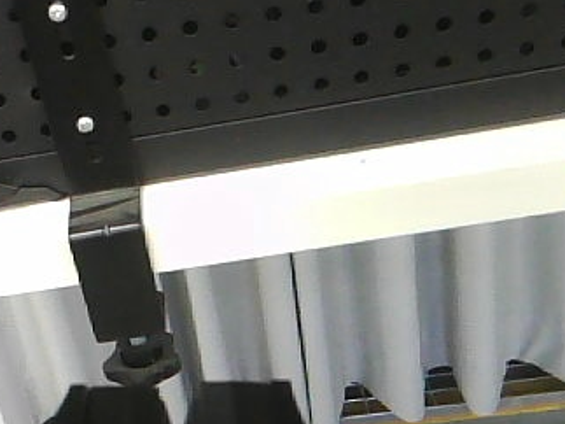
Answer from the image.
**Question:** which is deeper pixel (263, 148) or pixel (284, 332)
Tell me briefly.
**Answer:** Looks like pixel (284, 332).

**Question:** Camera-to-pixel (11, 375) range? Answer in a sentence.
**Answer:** The depth is 30.2 in.

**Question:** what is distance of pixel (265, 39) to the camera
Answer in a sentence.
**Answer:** It's about 13.2 in away.

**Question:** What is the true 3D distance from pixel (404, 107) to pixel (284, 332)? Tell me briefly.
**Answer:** approx 37.1 in

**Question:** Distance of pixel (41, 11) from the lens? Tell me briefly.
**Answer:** Estimated at 12.4 in.

